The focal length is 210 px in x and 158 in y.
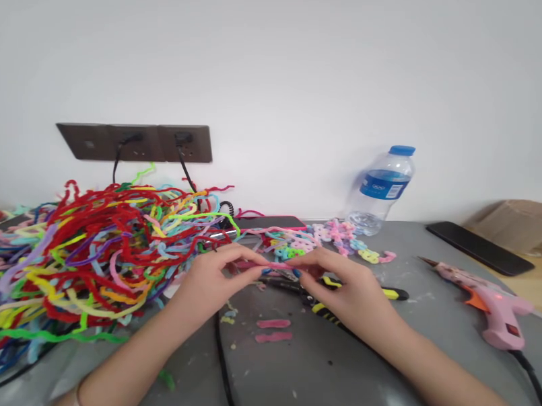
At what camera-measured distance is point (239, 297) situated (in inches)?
12.11

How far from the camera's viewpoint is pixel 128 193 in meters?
0.31

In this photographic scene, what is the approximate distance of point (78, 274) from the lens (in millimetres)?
227

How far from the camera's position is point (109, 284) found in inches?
9.70

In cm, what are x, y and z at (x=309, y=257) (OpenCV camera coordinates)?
(4.2, 8.2, 25.2)

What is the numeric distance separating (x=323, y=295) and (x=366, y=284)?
0.05 meters

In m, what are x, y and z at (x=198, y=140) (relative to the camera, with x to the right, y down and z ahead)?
(-0.124, -0.141, 0.337)

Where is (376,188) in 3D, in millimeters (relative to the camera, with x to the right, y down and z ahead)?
(171, -32, 376)

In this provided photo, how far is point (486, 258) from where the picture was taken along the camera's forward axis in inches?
18.05

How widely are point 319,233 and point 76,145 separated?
48.7 centimetres

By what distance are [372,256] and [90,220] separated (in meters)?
0.43

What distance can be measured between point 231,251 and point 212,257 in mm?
23

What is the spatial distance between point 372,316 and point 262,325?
0.437ft

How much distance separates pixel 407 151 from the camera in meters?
0.35

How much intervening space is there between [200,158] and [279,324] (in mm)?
341

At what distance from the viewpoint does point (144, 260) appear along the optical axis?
28.6 centimetres

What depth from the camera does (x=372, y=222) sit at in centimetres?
48.2

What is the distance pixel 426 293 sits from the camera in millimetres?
345
